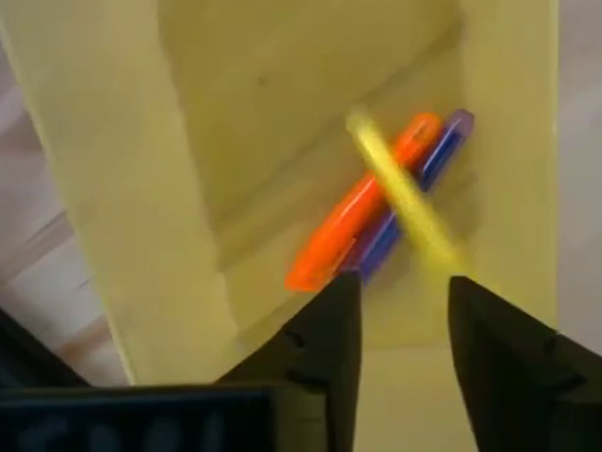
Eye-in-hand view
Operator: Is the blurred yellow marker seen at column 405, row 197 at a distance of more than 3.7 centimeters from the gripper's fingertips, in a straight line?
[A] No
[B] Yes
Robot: B
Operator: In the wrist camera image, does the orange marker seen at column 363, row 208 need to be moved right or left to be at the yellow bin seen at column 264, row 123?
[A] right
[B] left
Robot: B
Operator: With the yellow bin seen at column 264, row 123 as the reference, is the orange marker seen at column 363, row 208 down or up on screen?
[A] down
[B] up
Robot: A
